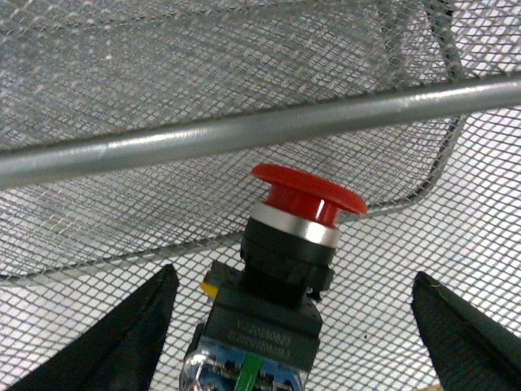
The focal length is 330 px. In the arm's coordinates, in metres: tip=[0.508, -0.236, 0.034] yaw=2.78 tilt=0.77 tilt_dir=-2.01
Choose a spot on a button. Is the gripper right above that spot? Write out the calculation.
Button: pixel (281, 270)
Where the gripper would land: (288, 268)
Gap right in the picture: about -0.004 m
Gap up in the picture: about 0.000 m
Picture right, in the arm's axes = (cos(yaw), sin(yaw)) = (cos(2.78), sin(2.78)) = (-0.935, 0.354)
Picture up, in the arm's axes = (-sin(yaw), cos(yaw)) = (-0.354, -0.935)
Move = gap right * picture right + gap up * picture up = -0.004 * (-0.935, 0.354) + 0.000 * (-0.354, -0.935) = (0.004, -0.001) m
Goal = tip + move = (0.508, -0.236) + (0.004, -0.001) = (0.512, -0.237) m
Distance to move = sqrt(0.004^2 + (-0.001)^2) = 0.004 m
Lined up (within 0.02 m)? 0.004 < 0.02, so yes
